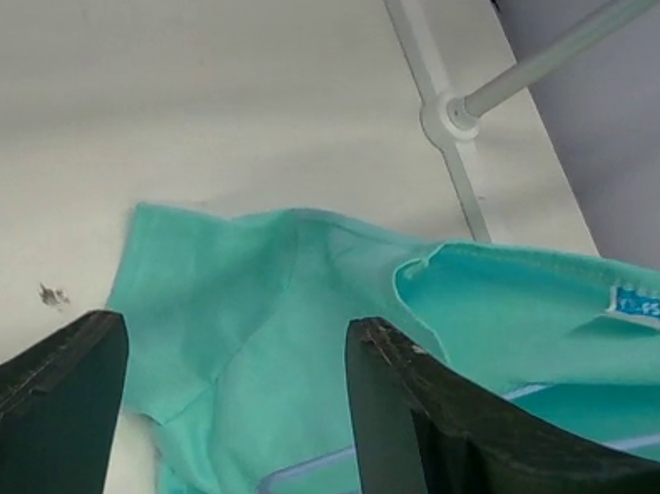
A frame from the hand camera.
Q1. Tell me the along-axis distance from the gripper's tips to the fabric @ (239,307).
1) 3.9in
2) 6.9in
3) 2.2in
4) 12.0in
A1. 2)

